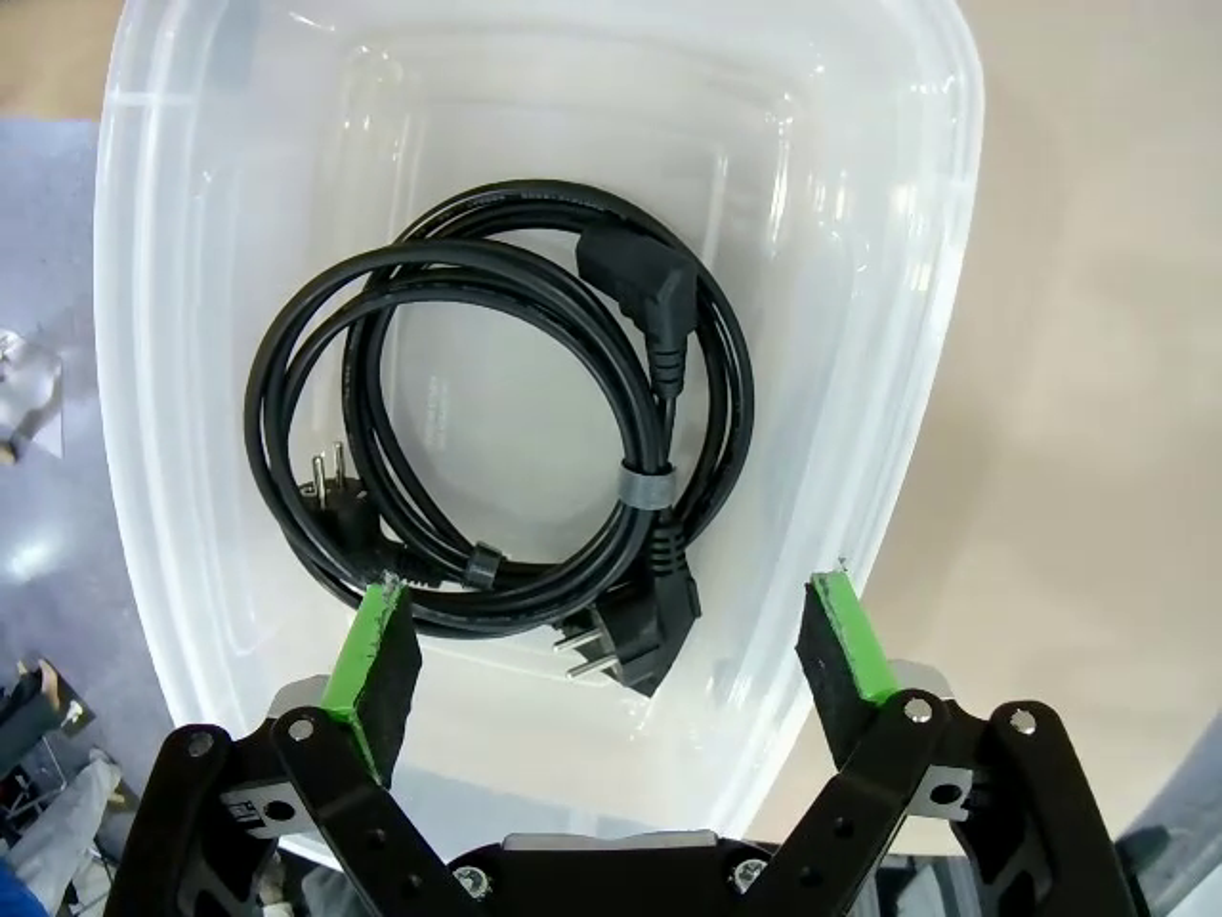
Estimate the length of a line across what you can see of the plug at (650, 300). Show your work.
Actual size ≈ 2.5 cm
Opposite edges: (626, 316), (695, 272)
Apparent size = √((695 − 626)² + (316 − 272)²) = 82 px
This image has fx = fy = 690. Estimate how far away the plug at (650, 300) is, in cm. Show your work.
Distance from the camera = focal length × actual size ÷ apparent size = 690 × 2.5 ÷ 82 = 21.0 cm
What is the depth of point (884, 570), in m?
0.287
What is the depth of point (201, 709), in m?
0.228
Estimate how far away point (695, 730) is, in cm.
33.8
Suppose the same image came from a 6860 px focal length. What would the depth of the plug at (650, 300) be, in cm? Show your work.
Distance from the camera = focal length × actual size ÷ apparent size = 6860 × 2.5 ÷ 82 = 209.1 cm
